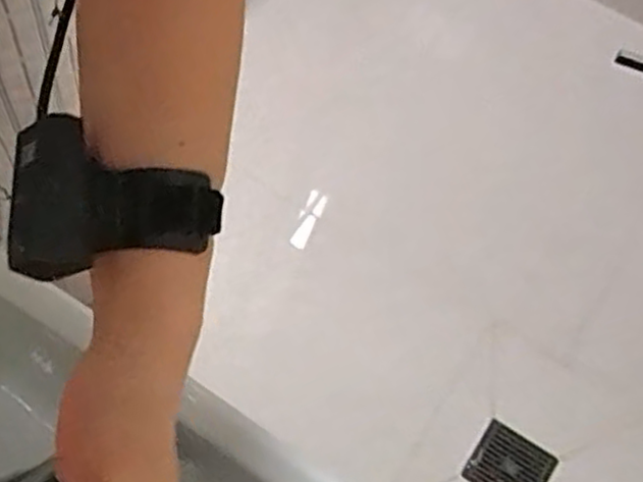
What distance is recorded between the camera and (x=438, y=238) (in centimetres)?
121.0

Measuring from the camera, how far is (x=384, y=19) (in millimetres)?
1314

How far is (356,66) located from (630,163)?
45.0 cm

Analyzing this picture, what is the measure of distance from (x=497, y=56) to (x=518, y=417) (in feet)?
1.923

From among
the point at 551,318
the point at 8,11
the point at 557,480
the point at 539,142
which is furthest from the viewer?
the point at 539,142

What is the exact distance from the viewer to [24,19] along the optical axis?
530mm

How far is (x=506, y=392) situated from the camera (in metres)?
1.089

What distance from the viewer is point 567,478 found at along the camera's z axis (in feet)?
3.413

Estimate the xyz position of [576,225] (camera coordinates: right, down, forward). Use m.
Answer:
(0.374, -0.017, 1.264)

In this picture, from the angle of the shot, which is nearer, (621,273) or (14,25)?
(14,25)

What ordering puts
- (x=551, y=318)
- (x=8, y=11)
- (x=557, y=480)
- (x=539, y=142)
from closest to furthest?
(x=8, y=11), (x=557, y=480), (x=551, y=318), (x=539, y=142)

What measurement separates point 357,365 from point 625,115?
60.8 centimetres

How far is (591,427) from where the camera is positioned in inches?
42.55

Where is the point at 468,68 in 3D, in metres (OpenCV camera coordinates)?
(0.218, -0.270, 1.299)

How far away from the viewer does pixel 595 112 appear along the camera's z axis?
1.345 m

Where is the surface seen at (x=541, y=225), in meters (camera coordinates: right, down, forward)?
(0.325, -0.017, 1.262)

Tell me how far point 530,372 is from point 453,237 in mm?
234

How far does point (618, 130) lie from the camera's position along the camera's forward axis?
1.334m

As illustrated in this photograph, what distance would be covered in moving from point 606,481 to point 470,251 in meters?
0.370

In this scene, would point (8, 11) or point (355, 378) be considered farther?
point (355, 378)

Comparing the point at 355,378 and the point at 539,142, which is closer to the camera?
the point at 355,378

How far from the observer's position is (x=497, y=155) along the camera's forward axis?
127.9 cm

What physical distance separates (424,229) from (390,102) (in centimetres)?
21.8
